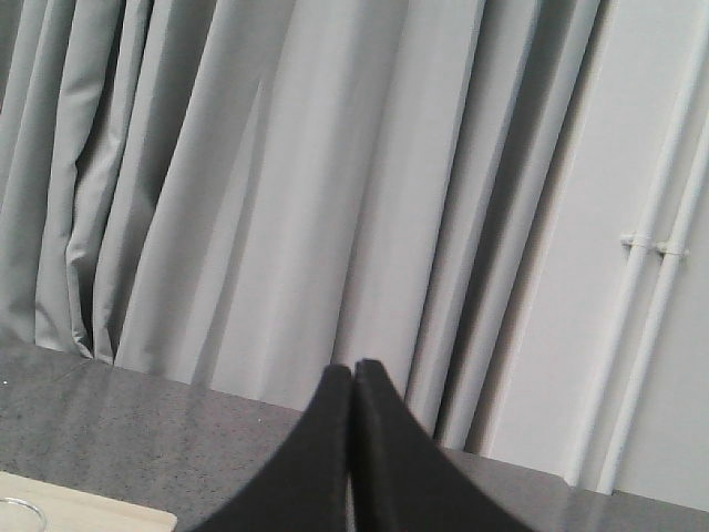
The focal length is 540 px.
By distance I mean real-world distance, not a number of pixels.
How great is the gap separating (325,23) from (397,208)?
0.27 meters

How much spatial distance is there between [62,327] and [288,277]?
30.9 cm

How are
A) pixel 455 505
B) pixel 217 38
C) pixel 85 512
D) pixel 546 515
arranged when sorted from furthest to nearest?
pixel 217 38 > pixel 546 515 > pixel 85 512 > pixel 455 505

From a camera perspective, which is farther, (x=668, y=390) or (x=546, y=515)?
(x=668, y=390)

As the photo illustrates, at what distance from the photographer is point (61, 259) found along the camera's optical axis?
71.8 cm

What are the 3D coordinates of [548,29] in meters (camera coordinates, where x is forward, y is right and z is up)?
(0.752, 0.261, 0.309)

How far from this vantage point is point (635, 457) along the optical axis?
750 mm

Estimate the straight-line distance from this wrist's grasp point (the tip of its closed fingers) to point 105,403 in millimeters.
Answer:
595

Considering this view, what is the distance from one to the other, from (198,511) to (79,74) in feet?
1.82

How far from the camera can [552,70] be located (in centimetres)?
75.0

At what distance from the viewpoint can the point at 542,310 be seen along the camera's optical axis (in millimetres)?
755

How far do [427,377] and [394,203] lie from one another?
0.809 feet

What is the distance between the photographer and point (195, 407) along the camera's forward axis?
674 mm

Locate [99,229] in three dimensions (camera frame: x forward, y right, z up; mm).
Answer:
(716, -340, 32)

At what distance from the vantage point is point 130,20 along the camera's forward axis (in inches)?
27.79

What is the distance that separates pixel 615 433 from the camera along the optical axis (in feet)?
2.40

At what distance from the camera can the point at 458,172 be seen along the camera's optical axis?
0.76 meters

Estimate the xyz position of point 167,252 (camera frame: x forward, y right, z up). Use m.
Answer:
(0.731, -0.256, 0.003)

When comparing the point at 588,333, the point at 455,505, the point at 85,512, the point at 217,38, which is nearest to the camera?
the point at 455,505

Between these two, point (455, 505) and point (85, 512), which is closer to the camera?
point (455, 505)

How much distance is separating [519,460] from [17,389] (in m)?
0.63

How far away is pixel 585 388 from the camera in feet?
2.46

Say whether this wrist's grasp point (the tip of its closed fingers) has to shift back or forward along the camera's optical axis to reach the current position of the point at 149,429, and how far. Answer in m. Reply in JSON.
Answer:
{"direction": "forward", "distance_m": 0.471}

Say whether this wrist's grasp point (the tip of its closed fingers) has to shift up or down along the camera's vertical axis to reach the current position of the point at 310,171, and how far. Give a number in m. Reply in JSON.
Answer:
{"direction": "up", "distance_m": 0.145}

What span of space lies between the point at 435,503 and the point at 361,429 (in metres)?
0.03

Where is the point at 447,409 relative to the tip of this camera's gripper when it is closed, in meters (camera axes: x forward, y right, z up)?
(0.650, 0.124, -0.186)

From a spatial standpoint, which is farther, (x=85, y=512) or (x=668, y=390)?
(x=668, y=390)
